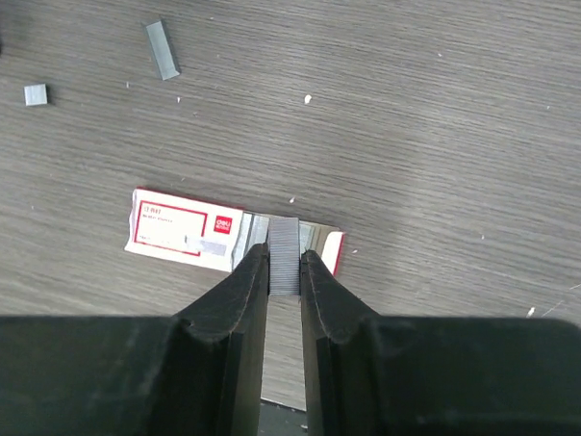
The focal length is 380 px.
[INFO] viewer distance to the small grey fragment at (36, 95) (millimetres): 232
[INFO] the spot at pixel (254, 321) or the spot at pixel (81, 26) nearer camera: spot at pixel (254, 321)
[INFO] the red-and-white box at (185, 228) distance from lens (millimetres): 225
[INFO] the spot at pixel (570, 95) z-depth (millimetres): 215
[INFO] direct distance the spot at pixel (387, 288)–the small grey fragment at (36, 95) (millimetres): 249
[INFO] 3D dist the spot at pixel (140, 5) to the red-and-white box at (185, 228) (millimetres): 142
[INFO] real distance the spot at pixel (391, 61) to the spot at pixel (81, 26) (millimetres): 195
